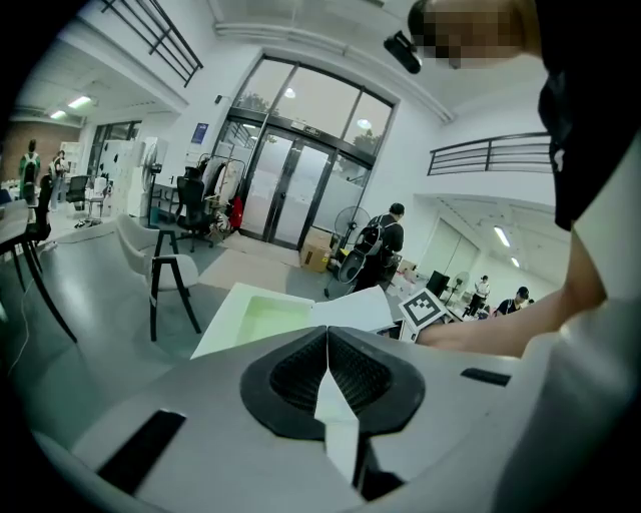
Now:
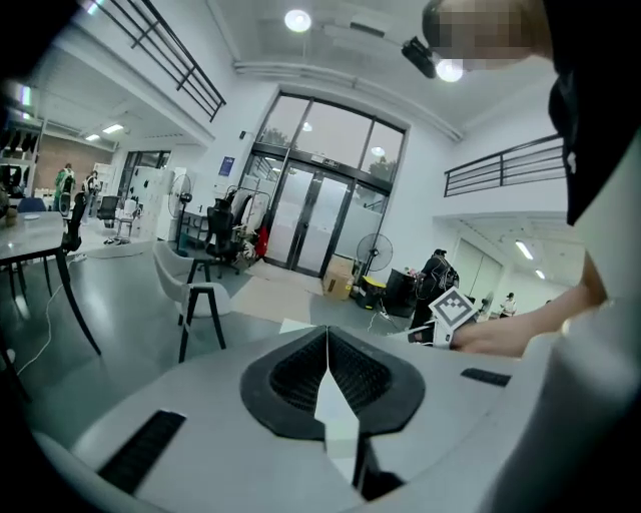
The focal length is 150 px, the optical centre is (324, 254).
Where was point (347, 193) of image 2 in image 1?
[327, 164]
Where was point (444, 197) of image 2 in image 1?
[427, 176]
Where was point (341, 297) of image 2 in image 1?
[317, 268]
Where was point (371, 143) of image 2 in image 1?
[356, 114]
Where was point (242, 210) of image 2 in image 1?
[215, 180]
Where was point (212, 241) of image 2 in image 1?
[183, 213]
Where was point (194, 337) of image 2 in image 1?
[165, 313]
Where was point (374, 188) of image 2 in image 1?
[356, 160]
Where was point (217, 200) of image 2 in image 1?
[187, 169]
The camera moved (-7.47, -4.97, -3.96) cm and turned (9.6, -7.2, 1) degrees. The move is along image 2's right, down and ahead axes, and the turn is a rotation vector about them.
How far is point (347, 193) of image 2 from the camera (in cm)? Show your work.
Same point in image 1: (327, 164)
Lens distortion: too large to triangulate
Depth by eye ≈ 331.3 cm
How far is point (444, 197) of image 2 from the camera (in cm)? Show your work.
Same point in image 1: (427, 176)
Lens distortion: too large to triangulate
Depth by eye ≈ 293.3 cm
